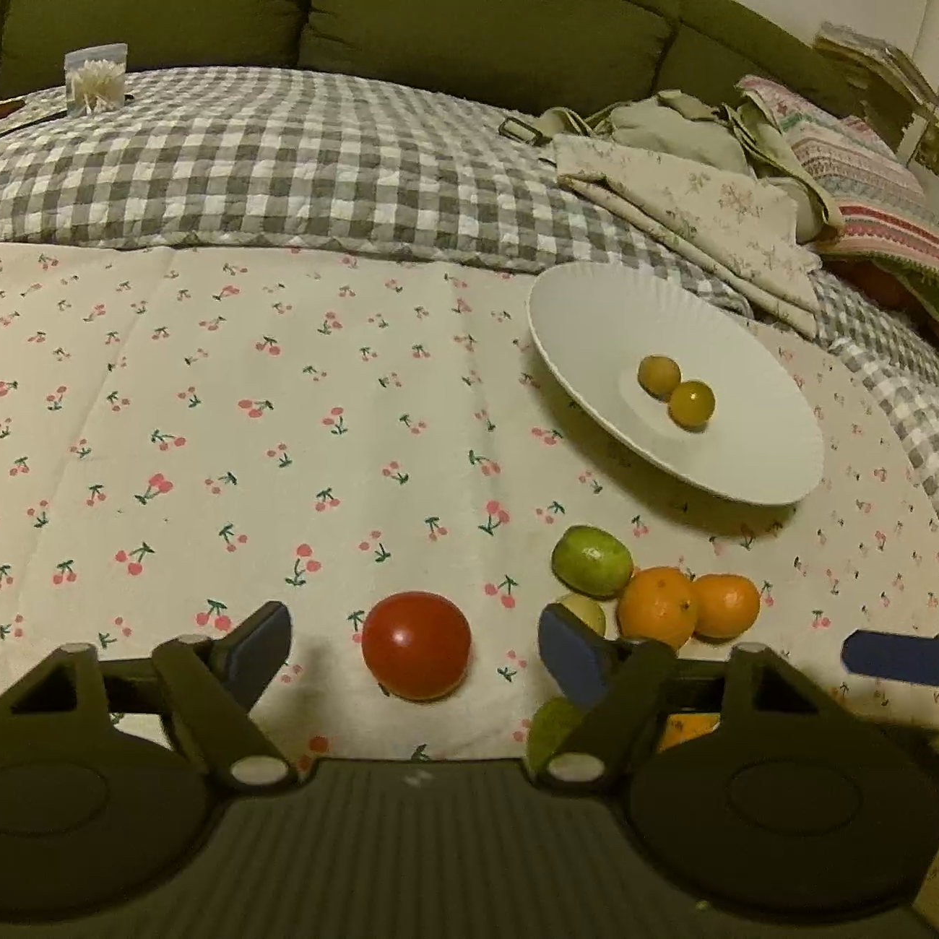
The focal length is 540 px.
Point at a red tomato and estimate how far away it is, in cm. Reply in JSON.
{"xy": [414, 640], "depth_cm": 16.6}
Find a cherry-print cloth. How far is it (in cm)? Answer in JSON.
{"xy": [120, 451], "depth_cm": 22.7}
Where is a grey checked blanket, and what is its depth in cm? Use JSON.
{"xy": [277, 157], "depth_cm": 33.7}
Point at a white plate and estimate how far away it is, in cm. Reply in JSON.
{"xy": [594, 318], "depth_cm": 33.0}
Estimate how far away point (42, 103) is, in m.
0.491
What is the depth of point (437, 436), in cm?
26.2
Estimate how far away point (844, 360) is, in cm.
40.3
